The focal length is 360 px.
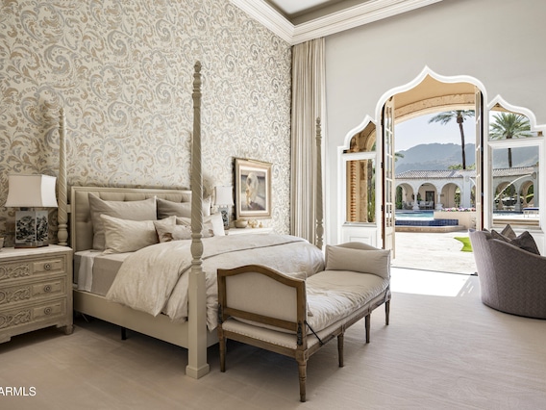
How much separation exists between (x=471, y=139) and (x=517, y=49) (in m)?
9.72

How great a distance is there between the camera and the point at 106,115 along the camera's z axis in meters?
3.82

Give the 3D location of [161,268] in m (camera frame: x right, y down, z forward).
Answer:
(-0.79, 0.45, 2.55)

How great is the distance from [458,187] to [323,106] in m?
12.4

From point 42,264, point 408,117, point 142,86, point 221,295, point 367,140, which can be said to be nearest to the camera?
point 221,295

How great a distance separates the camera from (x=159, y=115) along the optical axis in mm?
4359

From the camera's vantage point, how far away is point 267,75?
623cm

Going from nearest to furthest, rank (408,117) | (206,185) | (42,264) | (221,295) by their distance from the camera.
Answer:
(221,295) < (42,264) < (206,185) < (408,117)

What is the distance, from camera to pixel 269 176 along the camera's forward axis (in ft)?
20.4

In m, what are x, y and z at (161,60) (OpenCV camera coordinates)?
(-1.36, -1.76, 4.35)

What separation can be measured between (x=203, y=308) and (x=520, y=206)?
487 cm

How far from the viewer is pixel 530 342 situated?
9.56 ft

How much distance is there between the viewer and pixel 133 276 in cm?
265

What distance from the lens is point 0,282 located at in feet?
8.71

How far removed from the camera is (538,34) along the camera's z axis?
15.7 feet

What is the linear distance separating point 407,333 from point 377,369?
81 centimetres

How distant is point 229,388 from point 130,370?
754 millimetres

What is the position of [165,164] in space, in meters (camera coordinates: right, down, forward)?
(-1.34, -0.51, 4.47)

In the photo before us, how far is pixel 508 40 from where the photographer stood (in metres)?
4.98

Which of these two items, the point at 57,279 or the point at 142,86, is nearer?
the point at 57,279

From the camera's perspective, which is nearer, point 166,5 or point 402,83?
point 166,5

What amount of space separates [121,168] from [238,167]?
1.94m

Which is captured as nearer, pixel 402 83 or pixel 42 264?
pixel 42 264
